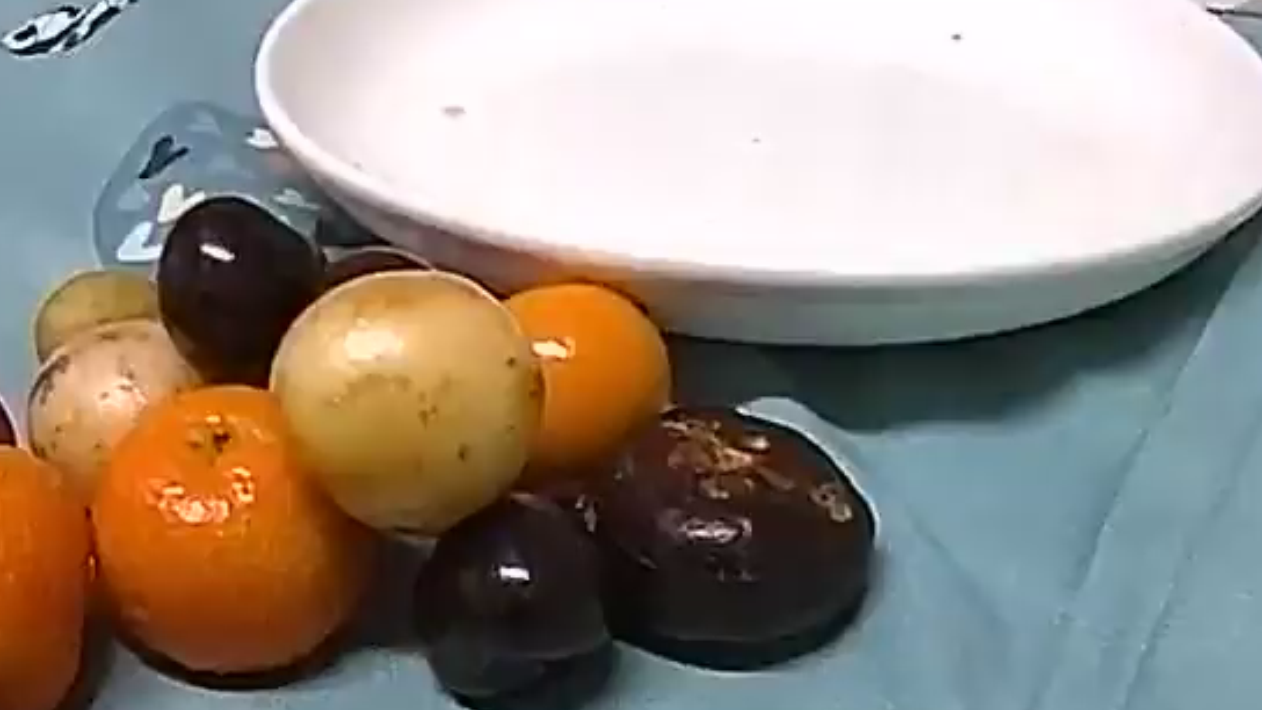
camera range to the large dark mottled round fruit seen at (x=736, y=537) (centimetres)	21.7
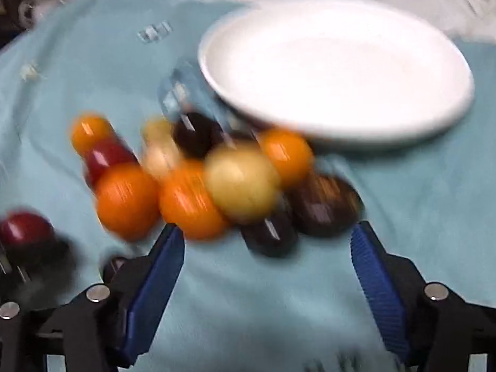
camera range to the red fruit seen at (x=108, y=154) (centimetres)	20.0
